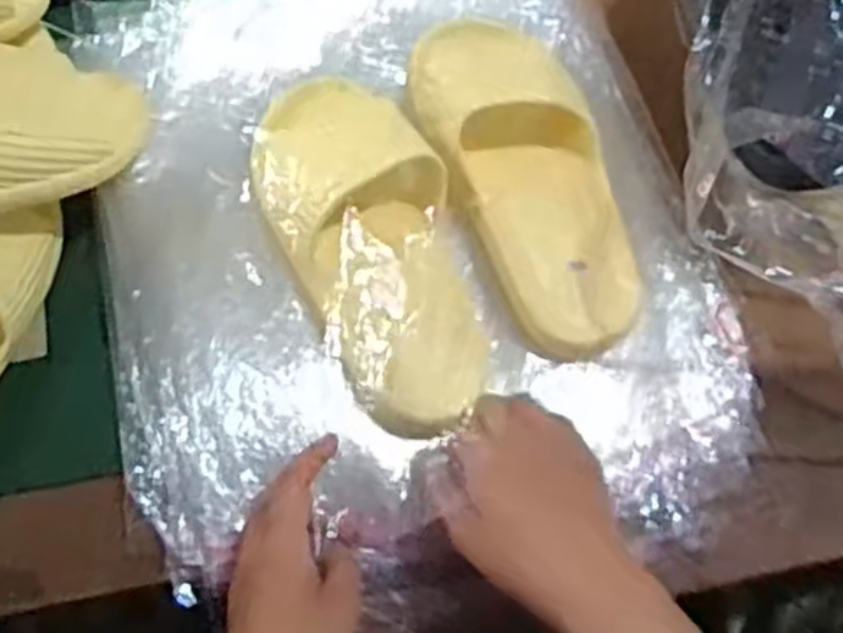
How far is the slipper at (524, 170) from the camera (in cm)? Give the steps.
Opposite edges: (455, 20), (612, 346)
Physical size across the view ≈ 23.5 cm
Size in pixels = √((612 − 455)² + (346 − 20)²) = 362 px
Focal length ≈ 930 px
Distance = focal length × physical size / size in pixels = 930 × 23.5 / 362 = 60.4 cm
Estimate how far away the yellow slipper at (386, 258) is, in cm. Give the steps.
Opposite edges: (294, 85), (460, 424)
Physical size across the view ≈ 22.6 cm
Size in pixels = √((460 − 294)² + (424 − 85)²) = 377 px
Distance = focal length × physical size / size in pixels = 930 × 22.6 / 377 = 55.8 cm
